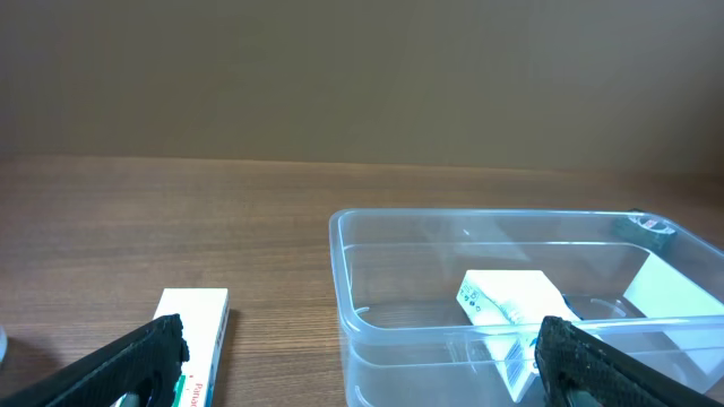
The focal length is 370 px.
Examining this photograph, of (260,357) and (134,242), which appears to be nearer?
(260,357)

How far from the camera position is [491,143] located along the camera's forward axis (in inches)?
25.26

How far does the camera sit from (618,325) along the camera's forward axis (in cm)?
22.4

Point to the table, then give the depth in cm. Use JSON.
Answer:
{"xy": [171, 227], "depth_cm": 42.2}

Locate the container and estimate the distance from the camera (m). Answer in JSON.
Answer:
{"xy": [475, 213], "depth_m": 0.316}

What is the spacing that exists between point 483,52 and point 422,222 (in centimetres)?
37.5

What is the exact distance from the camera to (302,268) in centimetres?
38.3

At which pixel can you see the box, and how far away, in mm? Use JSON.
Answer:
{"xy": [195, 322], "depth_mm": 276}

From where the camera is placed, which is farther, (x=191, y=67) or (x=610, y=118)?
(x=610, y=118)

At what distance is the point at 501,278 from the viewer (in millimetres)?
314

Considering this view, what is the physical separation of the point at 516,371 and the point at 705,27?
0.69 m

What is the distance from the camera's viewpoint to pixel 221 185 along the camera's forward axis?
0.52 meters

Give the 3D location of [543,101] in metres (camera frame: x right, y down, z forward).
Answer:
(0.301, -0.173, 0.612)

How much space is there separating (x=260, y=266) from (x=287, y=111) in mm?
280

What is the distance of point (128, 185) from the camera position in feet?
1.62

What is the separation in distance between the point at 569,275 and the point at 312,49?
436 millimetres

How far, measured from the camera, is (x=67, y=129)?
0.54 metres

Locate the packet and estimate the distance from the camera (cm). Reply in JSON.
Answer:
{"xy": [509, 308], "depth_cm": 27.9}

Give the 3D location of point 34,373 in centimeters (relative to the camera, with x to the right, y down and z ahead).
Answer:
(-23.2, 11.9, 25.6)

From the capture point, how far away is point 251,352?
289 mm

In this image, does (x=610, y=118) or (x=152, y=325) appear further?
(x=610, y=118)
